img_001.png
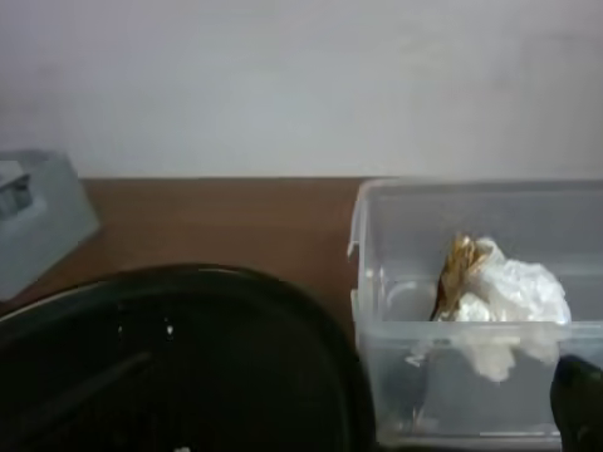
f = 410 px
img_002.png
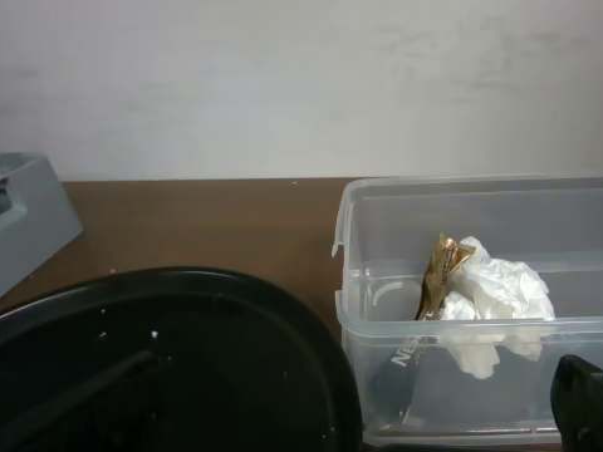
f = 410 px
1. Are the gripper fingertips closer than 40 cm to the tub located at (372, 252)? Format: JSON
{"value": true}
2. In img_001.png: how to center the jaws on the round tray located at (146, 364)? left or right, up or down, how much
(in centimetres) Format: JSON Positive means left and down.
{"left_cm": 4.5, "down_cm": -0.7}
